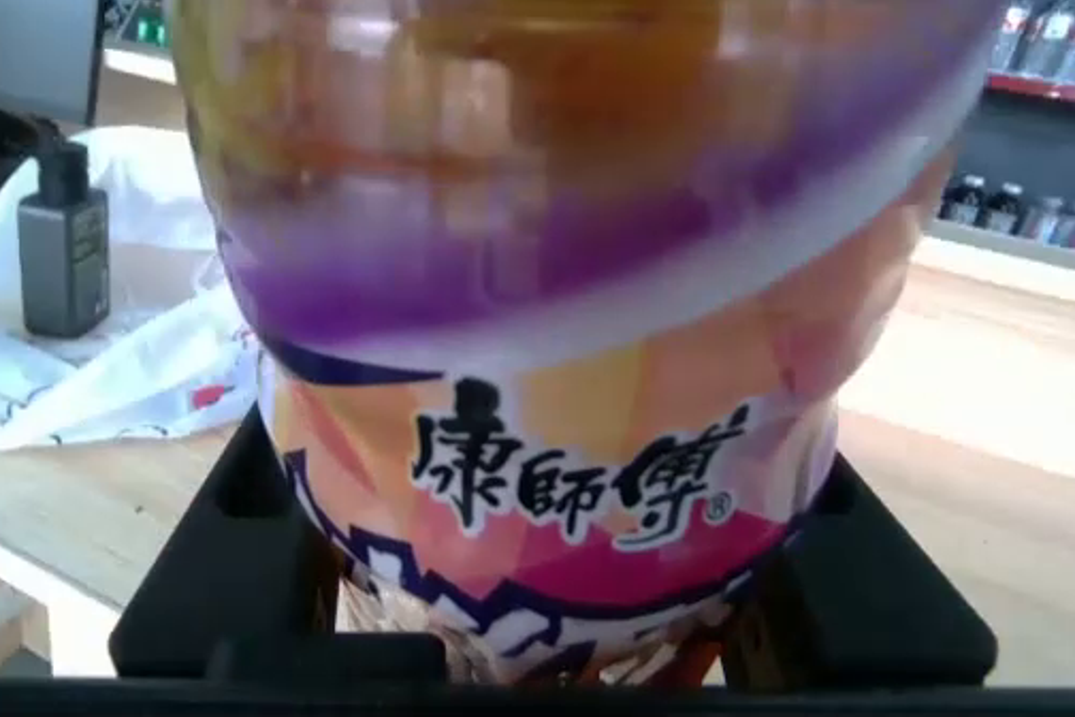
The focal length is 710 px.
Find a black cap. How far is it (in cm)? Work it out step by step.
Pixel: (62, 176)
Endpoints: (61, 144), (65, 206)
Size in pixels = √((65 − 61)² + (206 − 144)²) = 62 px
Real size ≈ 4.3 cm
Distance from the camera = focal length × real size / size in pixels = 710 × 4.3 / 62 = 49.2 cm
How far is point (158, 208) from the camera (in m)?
0.626
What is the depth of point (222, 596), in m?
0.071
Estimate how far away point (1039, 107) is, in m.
1.614
